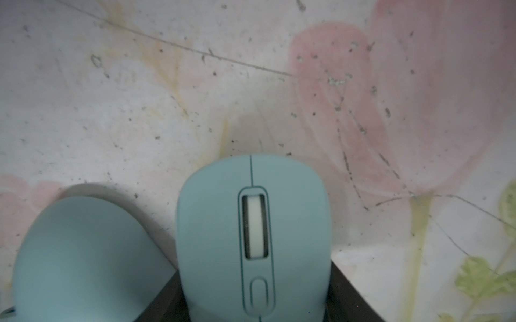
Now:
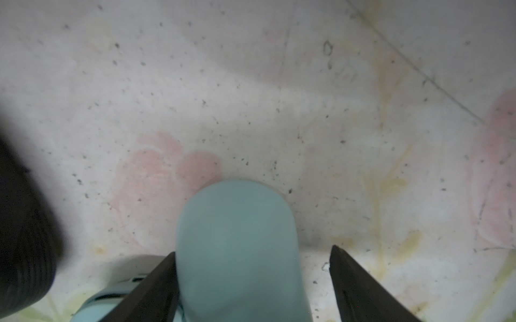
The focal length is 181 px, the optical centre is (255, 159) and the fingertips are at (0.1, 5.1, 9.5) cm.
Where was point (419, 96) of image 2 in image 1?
[205, 72]
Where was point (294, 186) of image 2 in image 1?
[137, 190]
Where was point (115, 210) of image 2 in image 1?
[3, 248]
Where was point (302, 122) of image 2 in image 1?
[111, 131]
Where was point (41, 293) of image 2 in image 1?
out of view
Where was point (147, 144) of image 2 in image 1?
out of view
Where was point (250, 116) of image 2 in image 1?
[65, 140]
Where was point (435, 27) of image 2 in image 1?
[183, 5]
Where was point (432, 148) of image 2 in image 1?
[250, 117]
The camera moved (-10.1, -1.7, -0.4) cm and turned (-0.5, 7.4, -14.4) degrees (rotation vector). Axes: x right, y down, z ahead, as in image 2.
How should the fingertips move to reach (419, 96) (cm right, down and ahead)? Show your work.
Match in image 1: (205, 72)
Lens distortion: small
With the camera's turn undone = (205, 72) rotated by (0.5, -7.4, 14.4) degrees = (204, 54)
Parallax in x = 204 - 419 = -215 px
Pixels from centre = 204 - 255 = -51 px
Depth = (focal length * move right - pixels from centre * move ahead) / parallax = (181 * (-10.1) - (-51) * (-0.4)) / (-215) = (-1828.1 - 20.4) / (-215) = -1848.5 / (-215) = 8.6 cm
Right of the camera ≈ 7.8 cm
Down from the camera ≈ -2.8 cm
From the fingertips = (right, down, depth) - fingertips = (7.8, -2.8, 8.6) - (0.1, 5.1, 9.5) = (7.7, -7.9, -0.9) cm
Would the fingertips close on that exact spot? no
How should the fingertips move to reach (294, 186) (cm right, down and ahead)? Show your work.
Match in image 1: (137, 190)
Lens distortion: small
With the camera's turn undone = (137, 190) rotated by (0.5, -7.4, 14.4) degrees = (96, 155)
Parallax in x = 96 - 294 = -198 px
Pixels from centre = 96 - 255 = -159 px
Depth = (focal length * move right - pixels from centre * move ahead) / parallax = (181 * (-10.1) - (-159) * (-0.4)) / (-198) = (-1828.1 - 63.6) / (-198) = -1891.7 / (-198) = 9.6 cm
Right of the camera = (x - centre x) * depth / focal length = (294 - 255) * 9.6 / 181 = 2.1 cm
Down from the camera = (y - centre y) * depth / focal length = (186 - 159) * 9.6 / 181 = 1.4 cm
From the fingertips = (right, down, depth) - fingertips = (2.1, 1.4, 9.6) - (0.1, 5.1, 9.5) = (2.0, -3.7, 0.1) cm
Would the fingertips close on that exact spot? no
